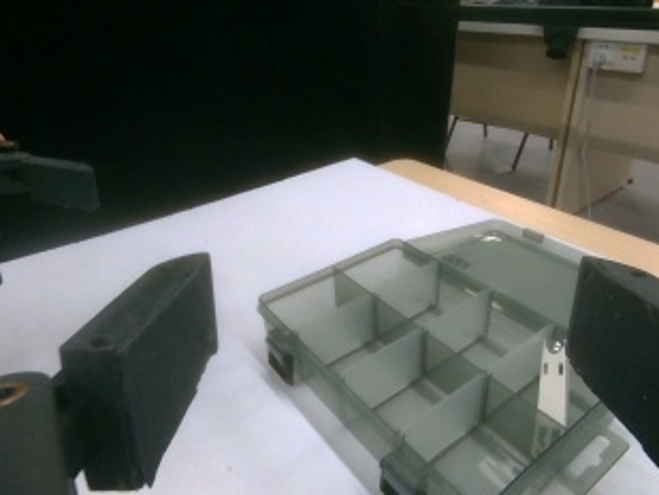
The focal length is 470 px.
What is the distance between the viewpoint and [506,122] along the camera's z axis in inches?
71.71

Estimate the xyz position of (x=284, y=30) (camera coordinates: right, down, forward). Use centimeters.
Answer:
(-8.7, -42.8, 91.7)

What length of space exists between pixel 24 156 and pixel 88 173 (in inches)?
1.59

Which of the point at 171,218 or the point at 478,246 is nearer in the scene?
the point at 478,246

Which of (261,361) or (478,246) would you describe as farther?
(478,246)

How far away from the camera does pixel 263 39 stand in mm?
892

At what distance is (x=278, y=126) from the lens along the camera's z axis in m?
0.991

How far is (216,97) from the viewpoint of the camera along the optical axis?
871 millimetres

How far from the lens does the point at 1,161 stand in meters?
0.253

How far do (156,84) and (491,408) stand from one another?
0.750 meters

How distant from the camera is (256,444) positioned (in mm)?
266

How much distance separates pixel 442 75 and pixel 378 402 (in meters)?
1.264

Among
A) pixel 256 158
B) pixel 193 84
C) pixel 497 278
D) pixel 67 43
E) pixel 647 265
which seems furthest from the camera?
pixel 256 158

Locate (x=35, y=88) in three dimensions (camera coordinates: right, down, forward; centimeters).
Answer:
(-42.0, -22.7, 67.6)

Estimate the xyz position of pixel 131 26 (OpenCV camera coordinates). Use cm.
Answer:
(-30.5, -34.1, 72.5)

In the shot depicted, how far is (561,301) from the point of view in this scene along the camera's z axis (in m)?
0.350

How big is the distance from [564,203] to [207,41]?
147.7cm

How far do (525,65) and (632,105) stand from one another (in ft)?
1.324

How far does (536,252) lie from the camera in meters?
0.410

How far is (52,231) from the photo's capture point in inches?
30.19

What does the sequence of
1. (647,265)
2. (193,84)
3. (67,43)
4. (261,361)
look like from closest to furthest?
1. (261,361)
2. (647,265)
3. (67,43)
4. (193,84)

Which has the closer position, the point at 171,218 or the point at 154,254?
the point at 154,254

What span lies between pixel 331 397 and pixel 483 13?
3.878ft
